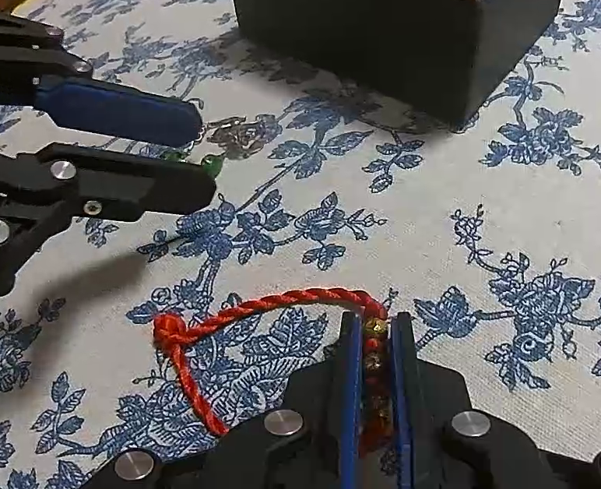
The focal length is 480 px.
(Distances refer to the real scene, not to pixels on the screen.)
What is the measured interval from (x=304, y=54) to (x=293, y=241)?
10.2 cm

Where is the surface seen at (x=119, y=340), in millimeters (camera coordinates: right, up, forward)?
(-57, -30, 141)

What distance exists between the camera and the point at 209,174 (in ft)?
0.468

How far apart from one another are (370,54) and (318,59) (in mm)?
32

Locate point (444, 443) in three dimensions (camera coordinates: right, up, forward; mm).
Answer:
(24, -36, 77)

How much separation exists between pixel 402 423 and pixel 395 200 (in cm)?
9.1

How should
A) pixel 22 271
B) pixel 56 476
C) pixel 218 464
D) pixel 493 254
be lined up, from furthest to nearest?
pixel 22 271, pixel 493 254, pixel 56 476, pixel 218 464

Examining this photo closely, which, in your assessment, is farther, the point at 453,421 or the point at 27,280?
the point at 27,280

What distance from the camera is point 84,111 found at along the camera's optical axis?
0.485 ft

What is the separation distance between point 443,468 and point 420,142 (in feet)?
0.423

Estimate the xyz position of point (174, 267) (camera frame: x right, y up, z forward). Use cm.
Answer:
(-4.2, -0.8, 15.5)

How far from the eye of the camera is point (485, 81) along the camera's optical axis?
0.553ft

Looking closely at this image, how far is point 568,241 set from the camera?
0.460 feet

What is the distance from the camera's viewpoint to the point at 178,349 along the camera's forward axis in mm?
136

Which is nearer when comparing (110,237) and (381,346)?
(381,346)

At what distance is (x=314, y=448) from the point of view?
0.081m

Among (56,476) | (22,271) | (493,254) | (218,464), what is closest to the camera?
(218,464)

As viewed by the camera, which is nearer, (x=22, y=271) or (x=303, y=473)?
(x=303, y=473)

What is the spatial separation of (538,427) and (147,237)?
0.137m

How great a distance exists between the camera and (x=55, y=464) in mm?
118

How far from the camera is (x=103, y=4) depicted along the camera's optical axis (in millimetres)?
296

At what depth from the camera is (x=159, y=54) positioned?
0.781 feet

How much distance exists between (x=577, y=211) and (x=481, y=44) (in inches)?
2.66
